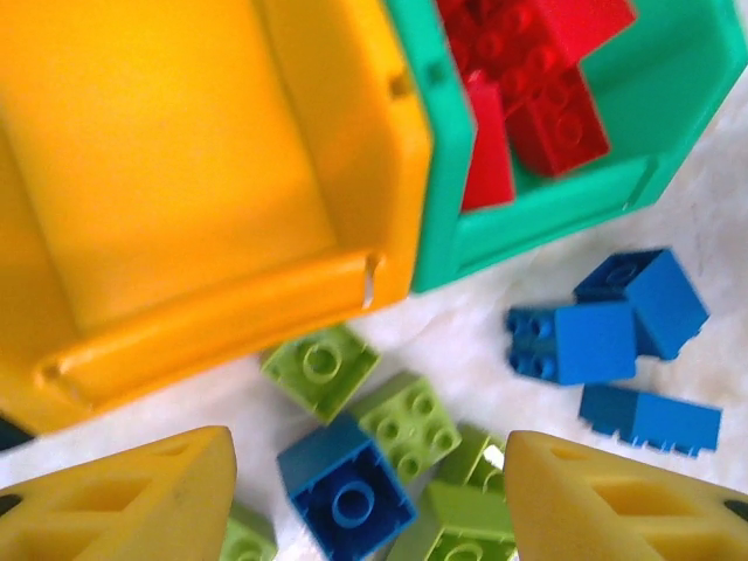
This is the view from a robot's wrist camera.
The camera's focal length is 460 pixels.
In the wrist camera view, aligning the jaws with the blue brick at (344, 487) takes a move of 0.8 centimetres left and 5.0 centimetres down.
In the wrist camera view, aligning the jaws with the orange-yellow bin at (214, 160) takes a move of 5.9 centimetres left and 3.8 centimetres up.
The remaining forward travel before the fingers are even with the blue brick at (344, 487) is 3.3 centimetres.
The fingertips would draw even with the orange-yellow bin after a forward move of 10.6 centimetres.
